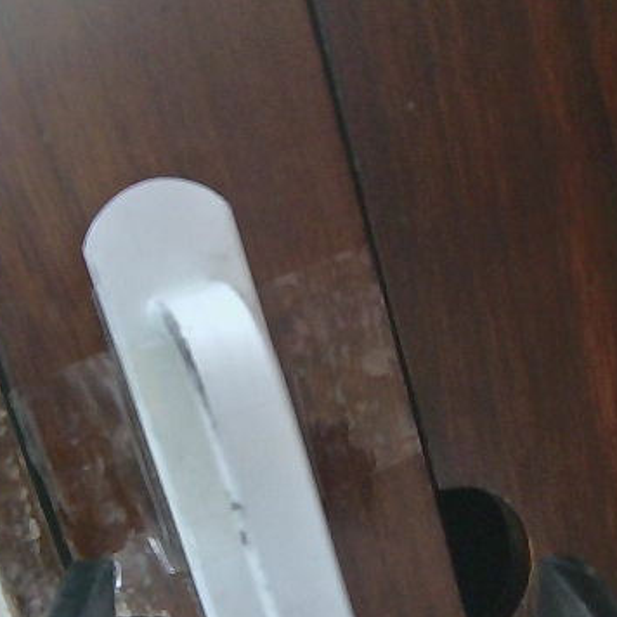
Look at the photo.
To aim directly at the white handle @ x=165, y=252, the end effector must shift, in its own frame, up.
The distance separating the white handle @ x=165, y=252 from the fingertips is 68 millimeters.
